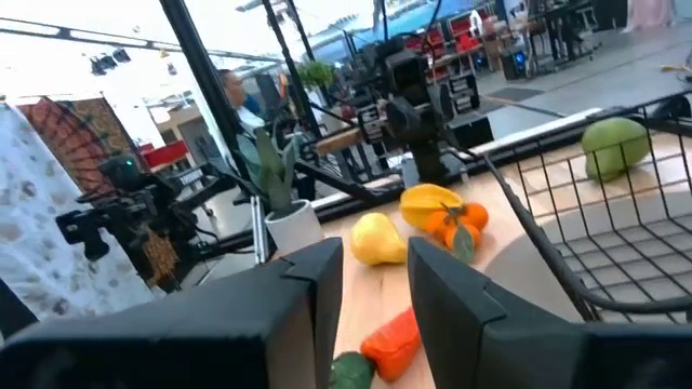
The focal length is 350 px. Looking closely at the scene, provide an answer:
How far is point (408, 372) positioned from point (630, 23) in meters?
6.445

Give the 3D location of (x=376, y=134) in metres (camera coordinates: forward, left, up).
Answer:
(0.552, -0.052, 0.094)

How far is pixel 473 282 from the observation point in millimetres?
73

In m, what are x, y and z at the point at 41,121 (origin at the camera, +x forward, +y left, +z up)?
(2.073, 1.828, 0.437)

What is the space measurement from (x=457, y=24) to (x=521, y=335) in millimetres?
5416

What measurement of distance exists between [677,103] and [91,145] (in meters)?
2.939

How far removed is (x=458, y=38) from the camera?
4.738 m

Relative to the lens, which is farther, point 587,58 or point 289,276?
point 587,58

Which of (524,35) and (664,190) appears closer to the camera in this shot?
(664,190)

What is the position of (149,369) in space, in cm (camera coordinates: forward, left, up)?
(3.6, 2.1, -1.9)

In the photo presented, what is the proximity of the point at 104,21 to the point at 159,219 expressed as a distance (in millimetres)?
3909

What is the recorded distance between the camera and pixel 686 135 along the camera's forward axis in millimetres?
505

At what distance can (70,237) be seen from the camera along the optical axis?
650mm

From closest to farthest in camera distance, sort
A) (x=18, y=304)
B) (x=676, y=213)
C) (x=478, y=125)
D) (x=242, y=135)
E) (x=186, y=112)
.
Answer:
(x=676, y=213) → (x=242, y=135) → (x=18, y=304) → (x=478, y=125) → (x=186, y=112)

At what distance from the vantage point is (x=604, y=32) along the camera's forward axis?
4.811 m

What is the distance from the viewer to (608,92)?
3488 mm

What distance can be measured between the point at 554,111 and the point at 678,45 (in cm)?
202.2

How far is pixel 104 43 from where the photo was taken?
11.702 ft

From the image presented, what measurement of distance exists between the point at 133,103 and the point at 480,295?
4.415 meters

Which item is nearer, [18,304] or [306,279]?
[306,279]

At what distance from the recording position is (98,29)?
3.516 m

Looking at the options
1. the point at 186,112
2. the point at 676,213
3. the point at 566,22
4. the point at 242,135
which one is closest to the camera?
the point at 676,213

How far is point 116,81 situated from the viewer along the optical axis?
3580 mm
